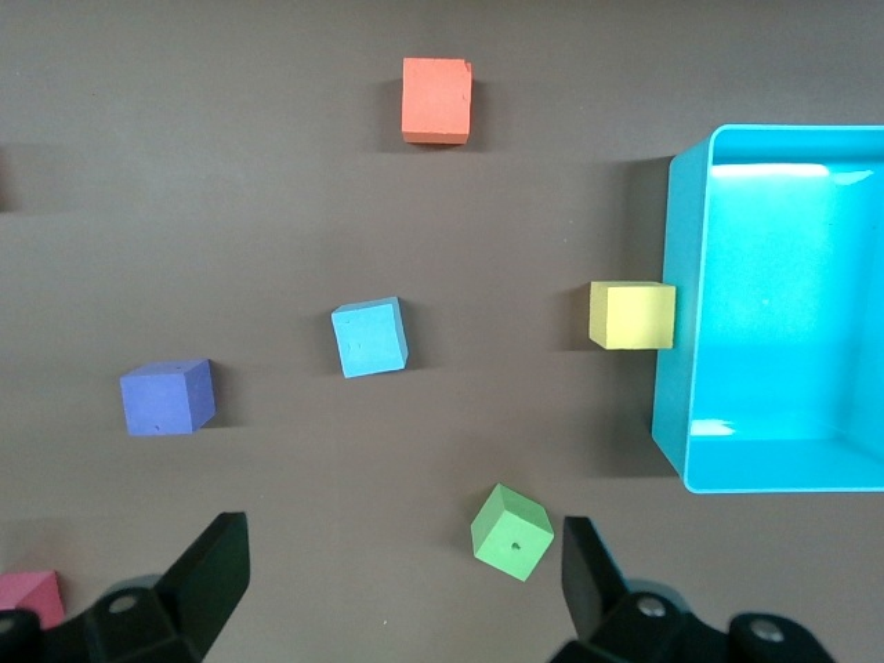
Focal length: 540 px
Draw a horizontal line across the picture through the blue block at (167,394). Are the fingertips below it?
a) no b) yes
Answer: b) yes
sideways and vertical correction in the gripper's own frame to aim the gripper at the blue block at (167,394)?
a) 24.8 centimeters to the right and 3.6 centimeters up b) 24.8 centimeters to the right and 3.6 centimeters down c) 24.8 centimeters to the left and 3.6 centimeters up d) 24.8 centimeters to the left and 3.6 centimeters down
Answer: d) 24.8 centimeters to the left and 3.6 centimeters down
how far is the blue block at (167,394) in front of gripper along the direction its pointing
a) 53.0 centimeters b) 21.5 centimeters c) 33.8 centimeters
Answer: c) 33.8 centimeters
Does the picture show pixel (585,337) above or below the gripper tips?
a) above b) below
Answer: a) above
